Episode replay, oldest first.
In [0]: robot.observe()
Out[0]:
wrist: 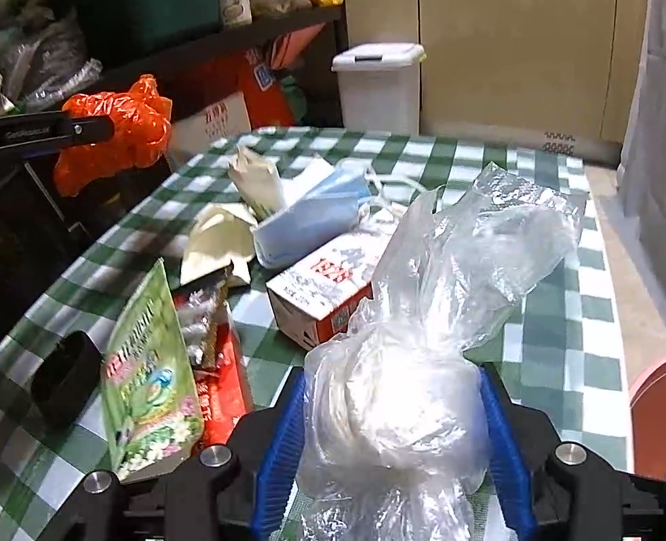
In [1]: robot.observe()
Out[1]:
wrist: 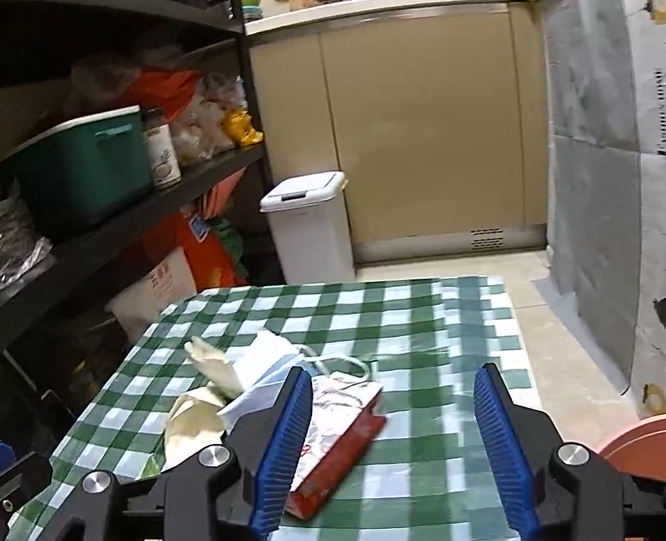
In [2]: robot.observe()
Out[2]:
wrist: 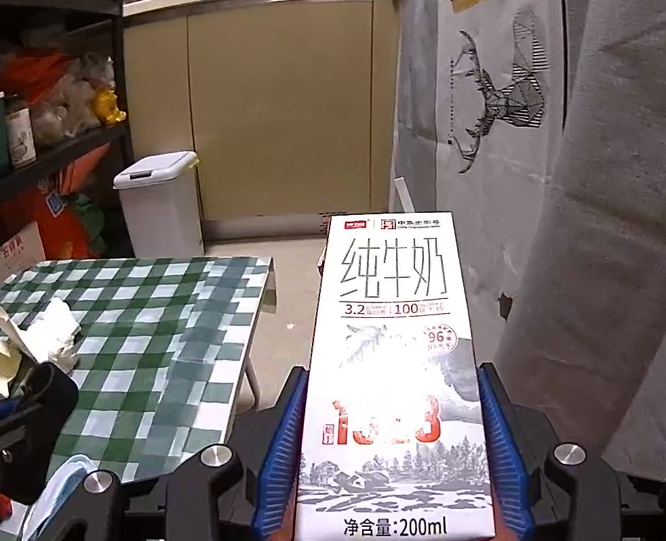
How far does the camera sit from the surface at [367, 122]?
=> Roughly 120.1 centimetres.
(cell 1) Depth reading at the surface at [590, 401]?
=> The camera is 64.9 centimetres from the surface at [590, 401].
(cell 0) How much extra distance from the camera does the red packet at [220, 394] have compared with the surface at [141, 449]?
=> Just about 4.1 centimetres.
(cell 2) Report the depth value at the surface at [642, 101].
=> Depth: 17.6 centimetres.
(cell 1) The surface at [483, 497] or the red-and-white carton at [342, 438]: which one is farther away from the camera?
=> I'd go with the red-and-white carton at [342, 438].
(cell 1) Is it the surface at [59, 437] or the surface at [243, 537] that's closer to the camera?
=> The surface at [243, 537] is closest.
